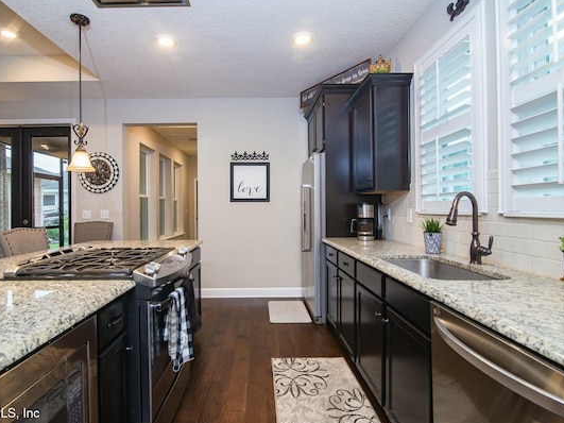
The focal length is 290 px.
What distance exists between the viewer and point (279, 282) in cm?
396

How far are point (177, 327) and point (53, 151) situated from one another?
3.77 meters

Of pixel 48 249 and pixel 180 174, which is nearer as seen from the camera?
pixel 48 249

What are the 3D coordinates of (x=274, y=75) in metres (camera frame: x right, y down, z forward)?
(-0.10, -1.54, 3.26)

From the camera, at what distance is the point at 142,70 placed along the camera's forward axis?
2993mm

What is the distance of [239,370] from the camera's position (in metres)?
2.15

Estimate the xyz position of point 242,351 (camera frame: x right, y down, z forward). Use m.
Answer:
(-0.34, 1.17, 2.43)

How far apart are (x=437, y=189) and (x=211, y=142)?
2817 millimetres

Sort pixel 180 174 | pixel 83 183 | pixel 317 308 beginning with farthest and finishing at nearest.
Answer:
pixel 180 174
pixel 83 183
pixel 317 308

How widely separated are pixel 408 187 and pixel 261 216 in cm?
199

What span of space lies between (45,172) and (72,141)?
0.58 meters

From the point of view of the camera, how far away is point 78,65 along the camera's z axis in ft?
10.3

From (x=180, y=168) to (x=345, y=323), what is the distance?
5.86 m

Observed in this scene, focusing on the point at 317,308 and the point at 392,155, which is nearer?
the point at 392,155

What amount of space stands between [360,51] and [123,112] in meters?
3.05

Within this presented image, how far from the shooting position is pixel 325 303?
2986 millimetres

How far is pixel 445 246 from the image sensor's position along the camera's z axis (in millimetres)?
2071

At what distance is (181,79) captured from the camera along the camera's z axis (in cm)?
324

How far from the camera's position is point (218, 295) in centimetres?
387

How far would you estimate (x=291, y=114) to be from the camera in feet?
12.9

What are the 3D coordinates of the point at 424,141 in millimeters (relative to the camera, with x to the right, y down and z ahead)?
(1077, -533, 2281)

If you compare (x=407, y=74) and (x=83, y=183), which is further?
(x=83, y=183)

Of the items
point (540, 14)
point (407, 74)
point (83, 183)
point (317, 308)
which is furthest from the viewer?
point (83, 183)
